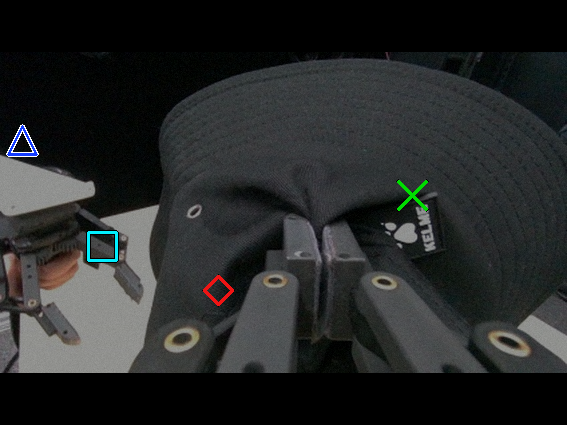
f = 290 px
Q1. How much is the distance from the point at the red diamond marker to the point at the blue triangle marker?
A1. Approximately 118 cm

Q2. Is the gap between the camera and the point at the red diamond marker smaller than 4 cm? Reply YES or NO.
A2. NO

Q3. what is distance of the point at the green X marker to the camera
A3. Approximately 10 cm

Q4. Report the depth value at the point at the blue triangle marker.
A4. Approximately 91 cm

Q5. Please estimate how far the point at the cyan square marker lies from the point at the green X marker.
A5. Approximately 29 cm

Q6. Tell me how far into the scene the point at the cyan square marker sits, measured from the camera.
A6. Approximately 29 cm

